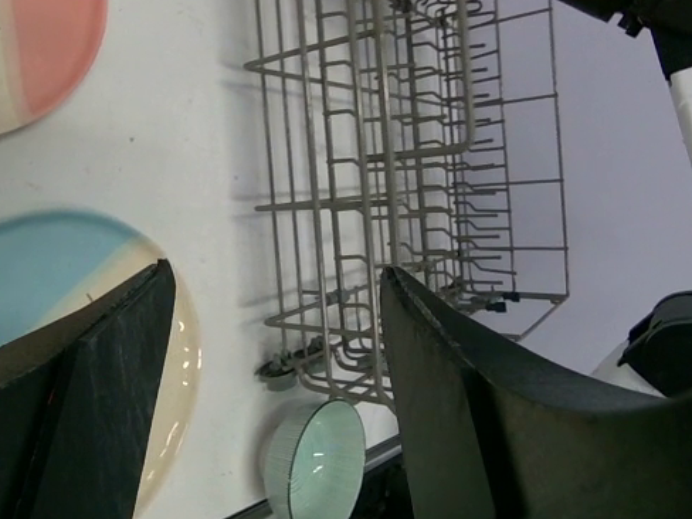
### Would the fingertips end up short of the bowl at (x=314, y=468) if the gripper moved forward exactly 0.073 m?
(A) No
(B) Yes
A

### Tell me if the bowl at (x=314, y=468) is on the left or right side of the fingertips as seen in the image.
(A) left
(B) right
B

